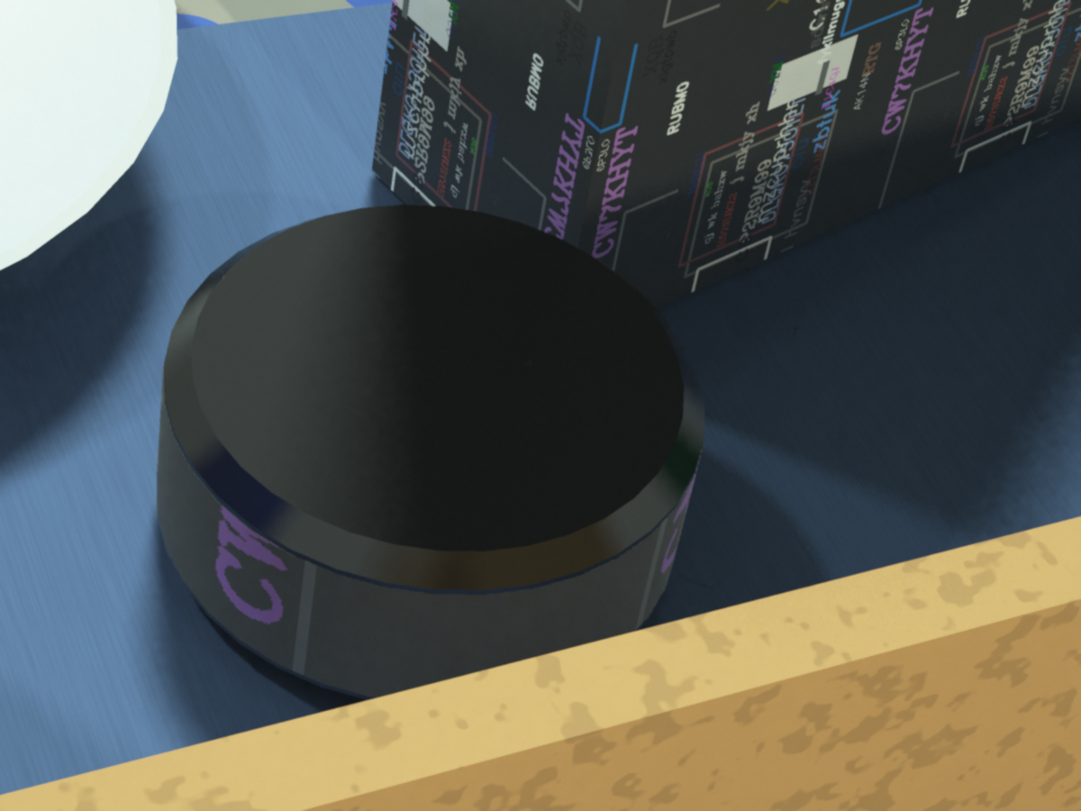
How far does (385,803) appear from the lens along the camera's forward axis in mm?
205

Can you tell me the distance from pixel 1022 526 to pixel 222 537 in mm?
142

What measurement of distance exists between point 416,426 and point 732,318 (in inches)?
3.87

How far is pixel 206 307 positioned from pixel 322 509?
0.149 feet

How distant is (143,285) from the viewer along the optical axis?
0.487 meters

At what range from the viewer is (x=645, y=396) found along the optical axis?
433 millimetres

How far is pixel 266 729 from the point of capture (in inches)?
8.09

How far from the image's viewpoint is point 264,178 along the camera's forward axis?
511 mm

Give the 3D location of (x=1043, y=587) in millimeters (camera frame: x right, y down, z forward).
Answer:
(41, 15, 227)

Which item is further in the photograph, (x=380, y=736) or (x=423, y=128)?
(x=423, y=128)

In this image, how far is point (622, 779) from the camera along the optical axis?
0.710 feet

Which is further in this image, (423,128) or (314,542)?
(423,128)

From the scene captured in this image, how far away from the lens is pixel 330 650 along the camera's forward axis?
416 millimetres

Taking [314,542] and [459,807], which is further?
[314,542]

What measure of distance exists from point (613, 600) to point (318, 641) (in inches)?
1.78

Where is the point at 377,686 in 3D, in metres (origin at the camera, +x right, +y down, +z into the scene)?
(-0.025, 0.042, 0.420)

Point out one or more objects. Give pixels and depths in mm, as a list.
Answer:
- can (422, 447): 419 mm

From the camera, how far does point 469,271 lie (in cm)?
44.8
